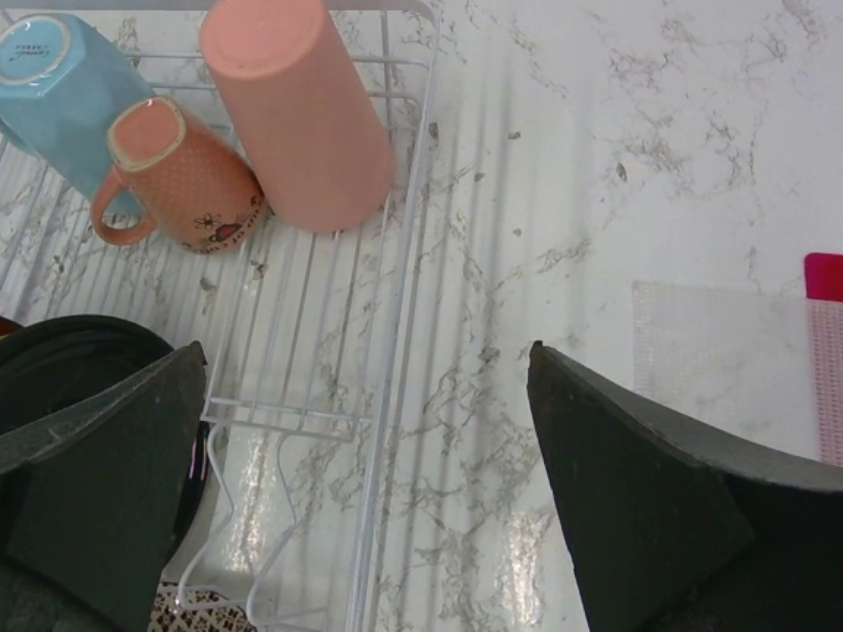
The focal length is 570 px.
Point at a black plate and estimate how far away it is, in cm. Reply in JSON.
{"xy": [53, 364], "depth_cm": 26.7}
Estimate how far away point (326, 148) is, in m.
0.293
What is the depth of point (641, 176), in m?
0.371
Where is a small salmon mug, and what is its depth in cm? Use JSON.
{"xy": [200, 192], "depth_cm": 31.3}
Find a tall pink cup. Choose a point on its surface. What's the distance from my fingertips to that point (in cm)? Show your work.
Where the fingertips would meet: pixel (363, 361), depth ≈ 14.9 cm
Tall pink cup: pixel (310, 129), depth ≈ 27.8 cm
Ahead = object depth - fingertip depth = 27.8 - 14.9 = 12.9 cm
Right of the fingertips ≈ -2.8 cm
Down from the fingertips ≈ -9.5 cm
Straight-line distance = √(ahead² + right² + down²) = √(12.9² + (-2.8)² + (-9.5)²) = 16.3 cm
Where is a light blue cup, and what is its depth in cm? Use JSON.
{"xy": [59, 82], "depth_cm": 29.3}
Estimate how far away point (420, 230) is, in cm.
38.0
